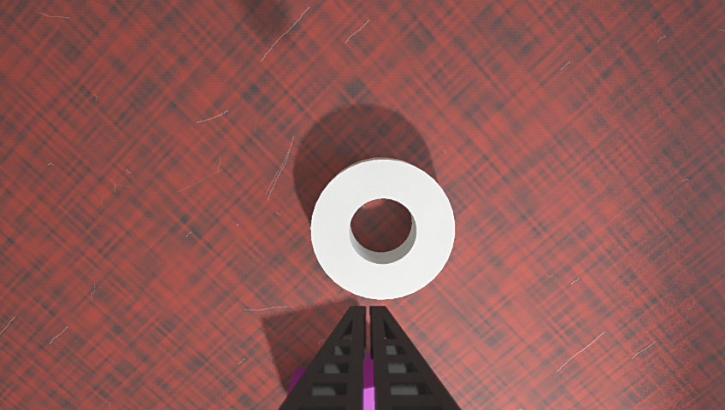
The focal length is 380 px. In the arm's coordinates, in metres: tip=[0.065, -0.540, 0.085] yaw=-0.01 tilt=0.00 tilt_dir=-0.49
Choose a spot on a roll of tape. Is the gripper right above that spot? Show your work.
Roll of tape: pixel (397, 262)
Where the gripper would land: (366, 248)
Gap right in the image ≈ 0.014 m
Gap up in the image ≈ -0.001 m
Image right, in the arm's axes = (cos(yaw), sin(yaw)) = (cos(-0.01), sin(-0.01)) = (1.000, -0.010)
Image up, in the arm's axes = (-sin(yaw), cos(yaw)) = (0.010, 1.000)
Move = gap right × image right + gap up × image up = 0.014 × (1.000, -0.010) + (-0.001) × (0.010, 1.000) = (0.014, -0.001) m
Goal = tip + move = (0.065, -0.540) + (0.014, -0.001) = (0.079, -0.541) m
Length of the move = √(0.014² + (-0.001)²) = 0.014 m
Lined up (within 0.02 m)? 0.014 < 0.02, so yes
